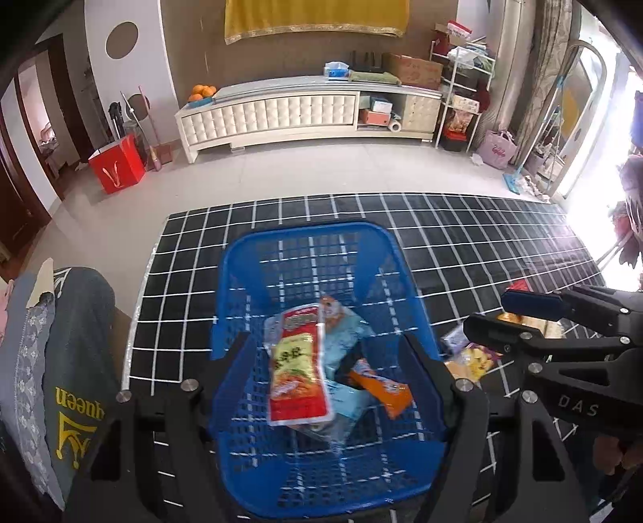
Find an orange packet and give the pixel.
column 382, row 388
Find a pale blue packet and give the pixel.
column 346, row 334
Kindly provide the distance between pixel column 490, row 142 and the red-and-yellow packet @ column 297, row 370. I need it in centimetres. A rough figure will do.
195
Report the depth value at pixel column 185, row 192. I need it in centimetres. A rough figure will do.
120
